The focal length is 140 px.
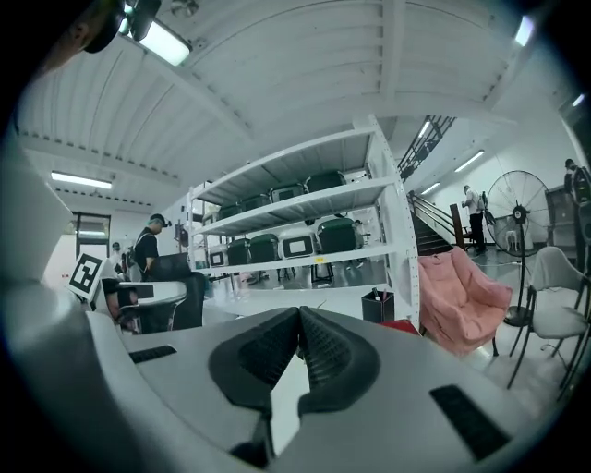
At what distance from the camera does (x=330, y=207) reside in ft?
4.240

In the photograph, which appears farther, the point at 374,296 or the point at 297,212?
the point at 297,212

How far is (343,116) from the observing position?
162.7cm

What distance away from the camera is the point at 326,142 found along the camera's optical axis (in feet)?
3.073

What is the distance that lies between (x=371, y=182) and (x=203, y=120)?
7.300 ft

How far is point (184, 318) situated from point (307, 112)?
2.632 meters

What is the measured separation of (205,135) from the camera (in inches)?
63.98

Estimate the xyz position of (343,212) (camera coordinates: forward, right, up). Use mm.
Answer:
(1492, 492, 265)

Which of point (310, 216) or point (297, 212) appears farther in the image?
point (310, 216)

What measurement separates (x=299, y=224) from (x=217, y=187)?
3.297 feet

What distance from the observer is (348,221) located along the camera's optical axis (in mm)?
992

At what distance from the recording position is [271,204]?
1.033m

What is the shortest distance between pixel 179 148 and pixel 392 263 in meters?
3.374

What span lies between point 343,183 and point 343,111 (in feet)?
4.954

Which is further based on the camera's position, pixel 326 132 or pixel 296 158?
pixel 326 132

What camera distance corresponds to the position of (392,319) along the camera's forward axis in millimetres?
415

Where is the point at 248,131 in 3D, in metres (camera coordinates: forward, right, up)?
(1.730, -0.733, 1.564)

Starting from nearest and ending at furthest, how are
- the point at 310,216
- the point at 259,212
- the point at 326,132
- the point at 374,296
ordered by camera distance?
the point at 374,296, the point at 259,212, the point at 310,216, the point at 326,132

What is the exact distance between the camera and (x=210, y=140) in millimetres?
1760

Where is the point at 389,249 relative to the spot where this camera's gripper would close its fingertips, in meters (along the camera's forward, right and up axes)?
(0.661, 0.561, -0.025)

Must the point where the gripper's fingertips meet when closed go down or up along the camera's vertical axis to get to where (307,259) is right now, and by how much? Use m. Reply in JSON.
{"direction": "down", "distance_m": 0.093}

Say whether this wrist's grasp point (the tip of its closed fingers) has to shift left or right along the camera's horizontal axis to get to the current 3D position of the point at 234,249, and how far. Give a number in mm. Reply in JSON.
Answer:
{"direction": "left", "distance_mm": 645}

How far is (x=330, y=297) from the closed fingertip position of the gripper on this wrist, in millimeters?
1293

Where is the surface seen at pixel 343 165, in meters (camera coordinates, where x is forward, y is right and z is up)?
(1.346, 0.469, 0.748)

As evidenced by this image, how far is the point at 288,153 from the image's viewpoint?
1.030 meters

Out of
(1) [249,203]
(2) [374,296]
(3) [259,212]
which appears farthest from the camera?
(1) [249,203]

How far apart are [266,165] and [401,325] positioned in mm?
1386
